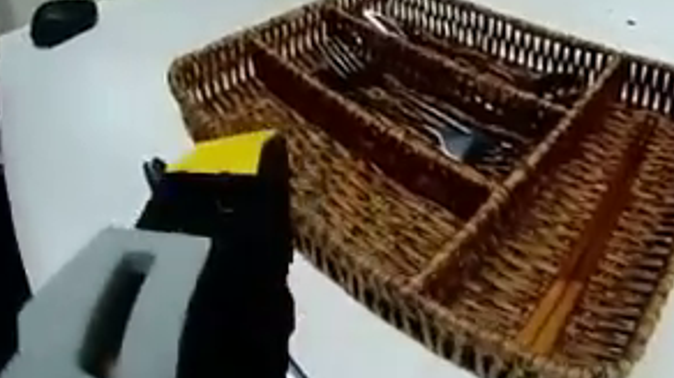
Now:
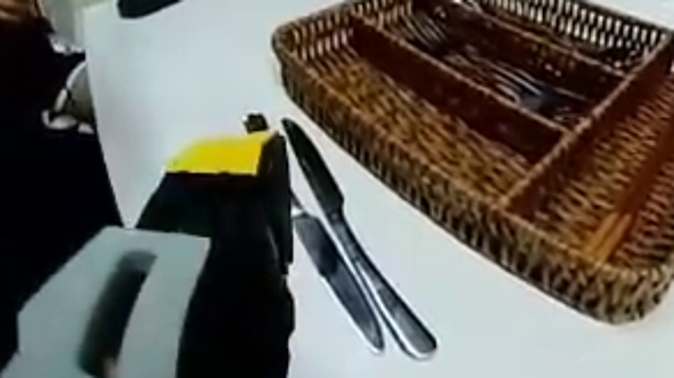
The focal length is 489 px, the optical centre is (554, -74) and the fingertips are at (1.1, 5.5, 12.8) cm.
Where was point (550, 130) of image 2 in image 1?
[476, 185]
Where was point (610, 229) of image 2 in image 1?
[555, 303]
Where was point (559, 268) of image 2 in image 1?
[493, 359]
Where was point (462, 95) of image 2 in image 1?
[375, 140]
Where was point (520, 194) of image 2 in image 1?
[441, 268]
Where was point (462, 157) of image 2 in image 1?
[378, 214]
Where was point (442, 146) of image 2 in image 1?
[354, 199]
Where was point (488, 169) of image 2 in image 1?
[408, 228]
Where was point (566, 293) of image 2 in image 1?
out of view
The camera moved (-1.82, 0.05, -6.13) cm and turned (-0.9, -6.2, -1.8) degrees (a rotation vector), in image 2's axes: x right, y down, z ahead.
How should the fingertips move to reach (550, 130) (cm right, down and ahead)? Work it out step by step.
In image 1: (476, 185)
Lens distortion: too large to triangulate
Depth by eye ≈ 30.2 cm
Right of the camera ≈ -0.3 cm
Down from the camera ≈ 13.5 cm
Offset = (right, down, depth) − fingertips = (-0.3, 13.5, 30.2) − (1.1, 5.5, 12.8) = (-1.4, 8.0, 17.4) cm
Between the fingers? no
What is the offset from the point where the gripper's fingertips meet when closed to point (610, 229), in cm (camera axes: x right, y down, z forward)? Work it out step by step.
In image 1: (555, 303)
Lens distortion: too large to triangulate
Depth by eye ≈ 26.1 cm
Right of the camera ≈ 3.5 cm
Down from the camera ≈ 19.0 cm
Offset = (right, down, depth) − fingertips = (3.5, 19.0, 26.1) − (1.1, 5.5, 12.8) = (2.4, 13.5, 13.3) cm
Between the fingers? no
